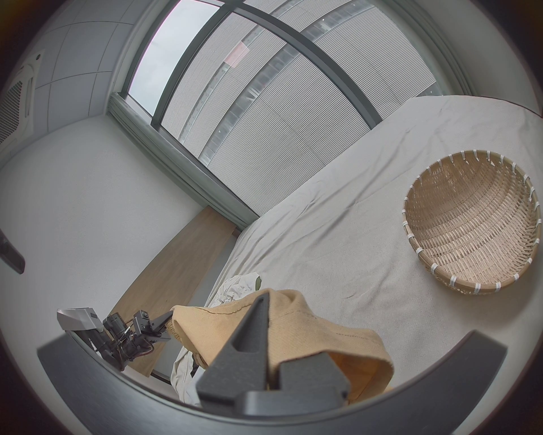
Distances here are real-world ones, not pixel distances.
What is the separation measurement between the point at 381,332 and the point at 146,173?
1923 millimetres

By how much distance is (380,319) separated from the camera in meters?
0.19

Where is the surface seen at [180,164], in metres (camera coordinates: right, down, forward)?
(-0.881, -0.517, 1.238)

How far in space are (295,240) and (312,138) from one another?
0.86 m

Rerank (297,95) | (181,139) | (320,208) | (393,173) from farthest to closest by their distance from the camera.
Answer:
(181,139) → (297,95) → (320,208) → (393,173)

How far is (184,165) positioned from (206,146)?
277mm

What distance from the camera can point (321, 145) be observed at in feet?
3.47

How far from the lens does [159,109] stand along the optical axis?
108.7 cm

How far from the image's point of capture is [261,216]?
141.6cm

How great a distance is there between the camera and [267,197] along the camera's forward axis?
56.11 inches

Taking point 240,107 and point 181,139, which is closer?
point 240,107

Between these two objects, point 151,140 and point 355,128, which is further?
point 151,140

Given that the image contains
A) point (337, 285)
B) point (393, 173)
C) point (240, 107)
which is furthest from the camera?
point (240, 107)

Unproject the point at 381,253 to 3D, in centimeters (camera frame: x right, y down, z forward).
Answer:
(25.1, 8.1, 28.0)

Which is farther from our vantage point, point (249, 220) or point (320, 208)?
point (249, 220)

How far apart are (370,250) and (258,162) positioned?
116.6cm

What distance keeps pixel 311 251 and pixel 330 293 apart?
189mm

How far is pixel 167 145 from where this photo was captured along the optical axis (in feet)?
3.84

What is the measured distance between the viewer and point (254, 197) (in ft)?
4.80

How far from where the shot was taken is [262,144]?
1.17m

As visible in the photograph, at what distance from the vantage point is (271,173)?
1292mm

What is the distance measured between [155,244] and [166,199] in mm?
492

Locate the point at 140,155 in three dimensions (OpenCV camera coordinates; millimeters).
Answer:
(-1468, -700, 1235)
